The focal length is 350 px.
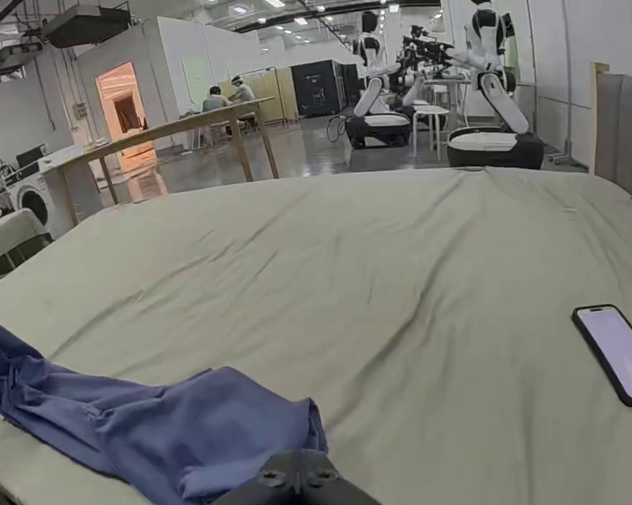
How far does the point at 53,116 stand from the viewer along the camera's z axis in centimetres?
622.1

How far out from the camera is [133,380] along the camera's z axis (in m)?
0.389

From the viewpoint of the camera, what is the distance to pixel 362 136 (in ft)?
12.323

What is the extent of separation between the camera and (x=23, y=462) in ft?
0.870

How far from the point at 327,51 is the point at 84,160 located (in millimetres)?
7013

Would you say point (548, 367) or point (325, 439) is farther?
point (548, 367)

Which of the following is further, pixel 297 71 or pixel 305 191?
pixel 297 71

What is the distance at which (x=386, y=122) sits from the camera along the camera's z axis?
3.641 metres

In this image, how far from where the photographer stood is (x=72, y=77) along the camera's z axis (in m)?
6.206

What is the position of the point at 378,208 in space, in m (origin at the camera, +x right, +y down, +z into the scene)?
(0.145, -0.104, 0.807)

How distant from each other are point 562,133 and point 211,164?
4.671m

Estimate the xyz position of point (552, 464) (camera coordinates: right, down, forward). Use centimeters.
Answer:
(21.0, 17.3, 22.1)

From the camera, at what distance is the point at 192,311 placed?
521 mm

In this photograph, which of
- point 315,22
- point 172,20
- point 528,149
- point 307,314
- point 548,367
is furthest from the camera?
point 315,22

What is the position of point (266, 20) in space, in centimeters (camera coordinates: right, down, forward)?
(-109.1, -561.5, 729.3)

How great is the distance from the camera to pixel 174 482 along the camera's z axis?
0.238 m

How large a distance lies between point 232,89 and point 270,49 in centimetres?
188.4

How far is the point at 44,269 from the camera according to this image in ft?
2.914

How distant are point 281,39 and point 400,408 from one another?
9003 mm

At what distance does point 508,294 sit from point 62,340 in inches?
28.38

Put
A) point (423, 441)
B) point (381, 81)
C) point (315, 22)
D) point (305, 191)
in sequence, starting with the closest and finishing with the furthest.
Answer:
point (423, 441) → point (305, 191) → point (381, 81) → point (315, 22)

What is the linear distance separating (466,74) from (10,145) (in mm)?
8182
